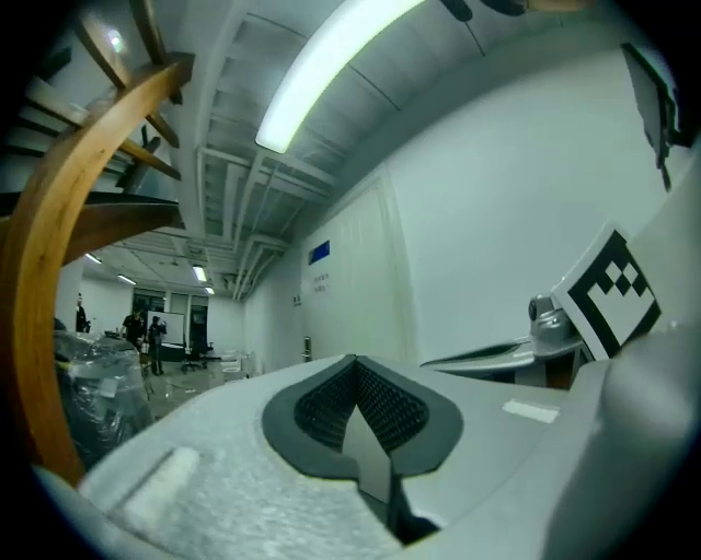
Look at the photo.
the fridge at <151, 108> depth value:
Not in frame.
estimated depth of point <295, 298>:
64.9 in.
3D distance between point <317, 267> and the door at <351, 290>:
16.6 in.
